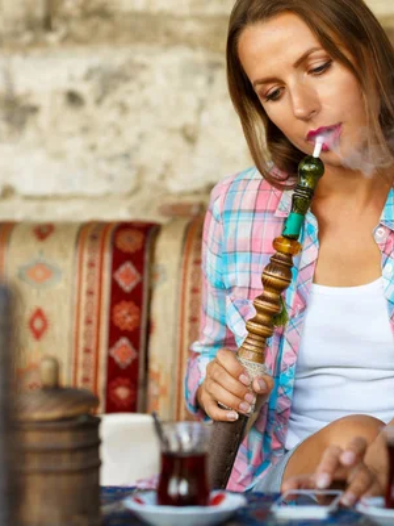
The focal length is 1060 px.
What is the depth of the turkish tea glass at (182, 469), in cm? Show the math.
Edge pixels: (183, 421), (183, 506)
Real size ≈ 9.8 cm
Apparent size = 506 - 421 = 85 px
Depth = focal length × real size / apparent size = 1060 × 9.8 / 85 = 122.2 cm
